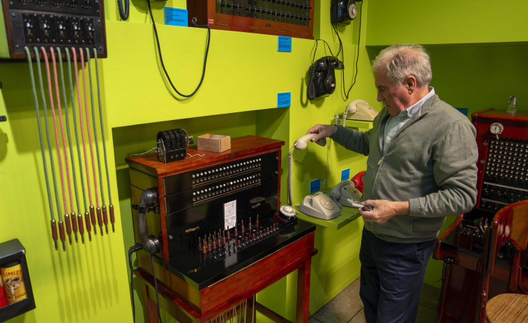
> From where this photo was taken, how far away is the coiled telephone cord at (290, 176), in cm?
Approx. 207.0 centimetres
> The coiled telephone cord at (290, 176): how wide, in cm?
Approx. 1.2 centimetres
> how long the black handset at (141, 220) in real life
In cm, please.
Approx. 21.8 centimetres
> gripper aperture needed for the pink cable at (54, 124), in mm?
Approx. 9 millimetres
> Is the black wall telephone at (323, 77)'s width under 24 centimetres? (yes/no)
Yes
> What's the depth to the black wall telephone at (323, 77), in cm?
Approx. 209.8 centimetres
